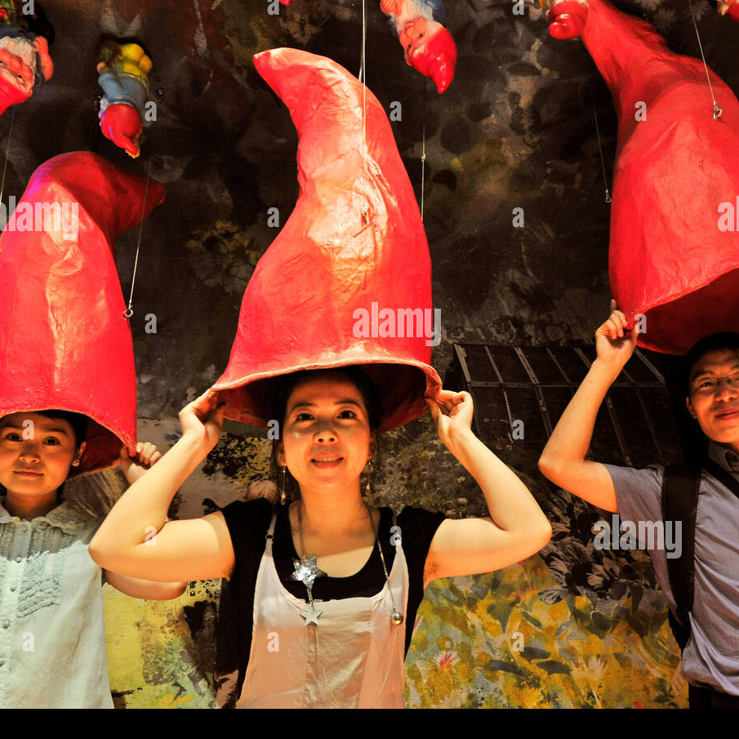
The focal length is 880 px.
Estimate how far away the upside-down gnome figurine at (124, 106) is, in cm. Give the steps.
Edge pixels: (131, 41), (116, 146)
Actual span ≈ 28.7 cm
Apparent span = √((131 - 116)² + (146 - 41)²) = 106 px
Depth = focal length · actual span / apparent span = 880 · 28.7 / 106 = 238.3 cm
